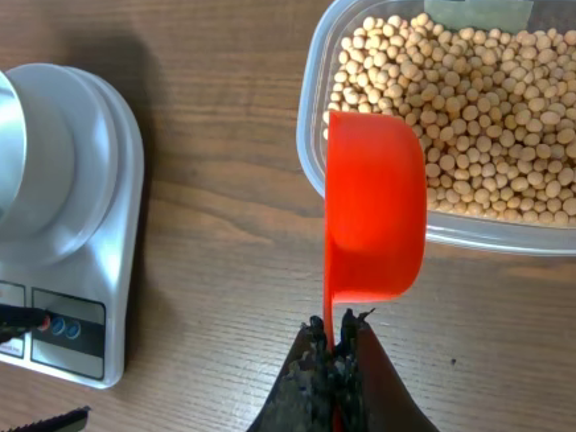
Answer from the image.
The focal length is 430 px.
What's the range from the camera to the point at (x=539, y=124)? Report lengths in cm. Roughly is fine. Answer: 18
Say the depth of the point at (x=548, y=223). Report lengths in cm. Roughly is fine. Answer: 18
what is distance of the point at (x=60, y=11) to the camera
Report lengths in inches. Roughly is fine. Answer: 14
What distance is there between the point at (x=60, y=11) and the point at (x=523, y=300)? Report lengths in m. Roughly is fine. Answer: 0.40
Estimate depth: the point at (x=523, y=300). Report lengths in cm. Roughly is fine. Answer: 23
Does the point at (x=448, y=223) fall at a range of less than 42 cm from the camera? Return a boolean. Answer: True
